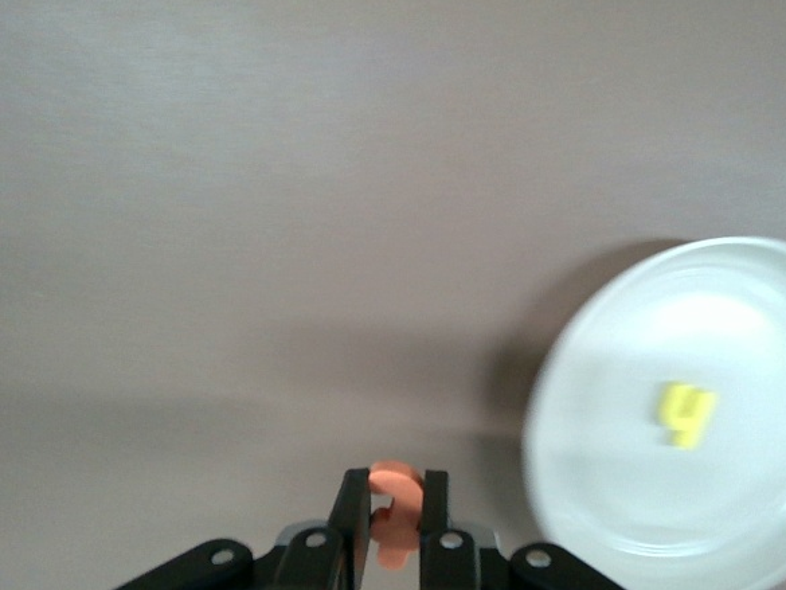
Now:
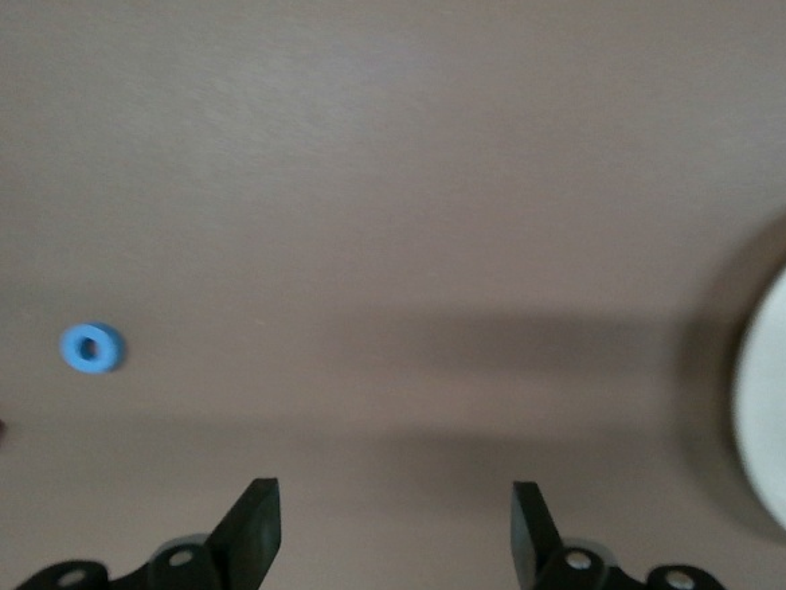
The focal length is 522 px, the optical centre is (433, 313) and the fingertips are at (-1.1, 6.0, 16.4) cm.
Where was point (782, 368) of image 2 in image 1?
[582, 403]
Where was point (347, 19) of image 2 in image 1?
out of view
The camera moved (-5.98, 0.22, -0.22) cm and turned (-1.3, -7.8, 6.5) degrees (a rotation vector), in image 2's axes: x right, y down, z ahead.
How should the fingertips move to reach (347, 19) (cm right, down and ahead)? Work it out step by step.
Match in image 1: out of view, so can't triangulate
Depth by eye ≈ 23.5 cm
Right of the camera ≈ -3.9 cm
Down from the camera ≈ -13.4 cm
From the fingertips = (right, down, depth) − fingertips = (-3.9, -13.4, 23.5) − (-1.1, 6.0, 16.4) = (-2.8, -19.4, 7.1) cm
Is that point where the fingertips would close? no
